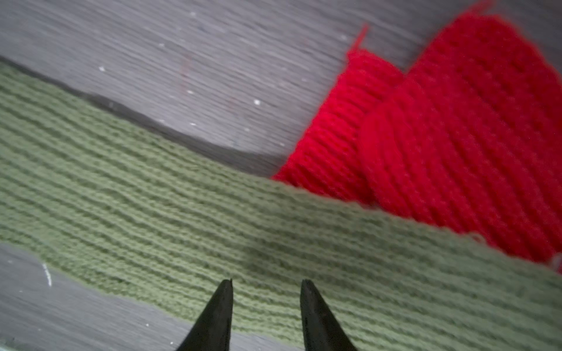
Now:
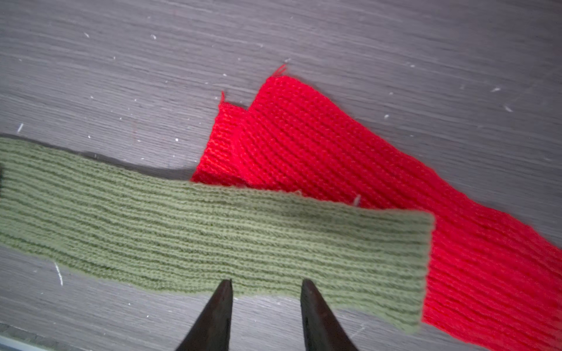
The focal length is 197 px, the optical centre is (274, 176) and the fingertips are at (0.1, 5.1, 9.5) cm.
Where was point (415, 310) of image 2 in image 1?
out of view
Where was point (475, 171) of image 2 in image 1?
out of view
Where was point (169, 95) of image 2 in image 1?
[258, 17]
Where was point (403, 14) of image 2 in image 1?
out of view
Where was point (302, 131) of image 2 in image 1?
[495, 129]
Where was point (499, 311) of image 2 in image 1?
out of view
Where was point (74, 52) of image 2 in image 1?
out of view
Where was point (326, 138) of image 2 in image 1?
[530, 147]
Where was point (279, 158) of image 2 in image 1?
[447, 170]
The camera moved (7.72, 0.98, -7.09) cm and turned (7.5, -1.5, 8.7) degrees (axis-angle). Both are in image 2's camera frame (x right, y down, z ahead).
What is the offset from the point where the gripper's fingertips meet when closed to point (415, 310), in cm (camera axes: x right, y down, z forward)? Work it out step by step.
Same point in image 1: out of view, so can't triangulate
Depth by eye ≈ 16.3 cm
Right of the camera ≈ 11.8 cm
Down from the camera ≈ 10.4 cm
Offset = (right, down, depth) − fingertips = (11.8, 10.4, 16.3) − (0.1, 5.1, 9.5) = (11.7, 5.3, 6.8) cm
Between the fingers? no
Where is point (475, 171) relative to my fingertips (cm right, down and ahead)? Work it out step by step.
Same point in image 1: out of view, so can't triangulate
Depth by eye ≈ 15.9 cm
Right of the camera = (x − centre x) × depth / focal length = (475 − 274) × 15.9 / 197 = 16.2 cm
Down from the camera = (y − centre y) × depth / focal length = (171 − 176) × 15.9 / 197 = -0.4 cm
Offset = (right, down, depth) − fingertips = (16.2, -0.4, 15.9) − (0.1, 5.1, 9.5) = (16.1, -5.5, 6.4) cm
Between the fingers? no
